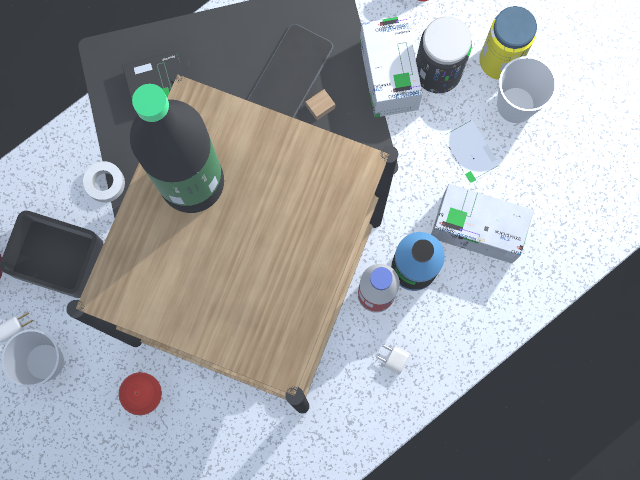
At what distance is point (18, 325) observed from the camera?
1582mm

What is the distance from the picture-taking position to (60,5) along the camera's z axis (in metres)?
2.645

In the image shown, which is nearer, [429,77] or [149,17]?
[429,77]

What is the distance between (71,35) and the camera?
263.1 cm

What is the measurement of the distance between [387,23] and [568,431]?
1228mm

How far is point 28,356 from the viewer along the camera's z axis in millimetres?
1591

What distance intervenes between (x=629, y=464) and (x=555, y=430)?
0.594 feet

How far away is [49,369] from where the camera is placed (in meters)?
1.587

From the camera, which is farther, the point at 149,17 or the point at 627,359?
the point at 149,17

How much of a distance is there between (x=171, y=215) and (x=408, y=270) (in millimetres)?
399

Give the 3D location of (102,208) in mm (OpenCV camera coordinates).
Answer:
(-331, -48, 1636)

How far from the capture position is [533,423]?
8.046 feet

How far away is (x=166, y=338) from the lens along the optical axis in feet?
3.967

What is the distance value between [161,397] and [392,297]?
1.210ft

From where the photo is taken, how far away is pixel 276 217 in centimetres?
123.4

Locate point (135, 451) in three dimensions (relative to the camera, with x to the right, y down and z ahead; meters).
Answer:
(-0.270, 0.309, 1.569)

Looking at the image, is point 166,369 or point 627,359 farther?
point 627,359
